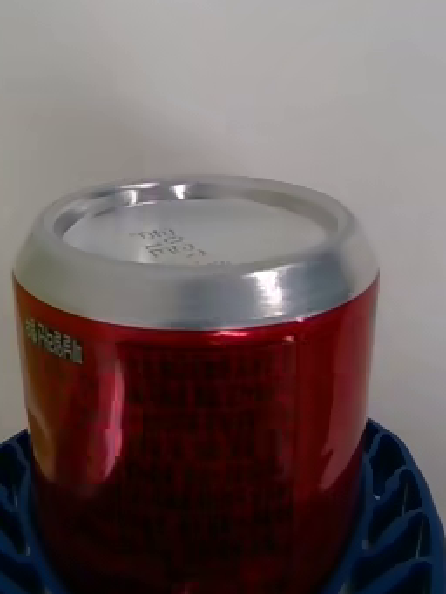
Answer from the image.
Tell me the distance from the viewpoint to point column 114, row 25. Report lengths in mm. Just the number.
211
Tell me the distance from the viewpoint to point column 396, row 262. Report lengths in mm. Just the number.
206
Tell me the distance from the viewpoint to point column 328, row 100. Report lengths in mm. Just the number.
207
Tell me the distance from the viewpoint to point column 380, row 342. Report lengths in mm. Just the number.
207
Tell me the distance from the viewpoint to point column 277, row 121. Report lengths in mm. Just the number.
208
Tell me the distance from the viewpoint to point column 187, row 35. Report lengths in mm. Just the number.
210
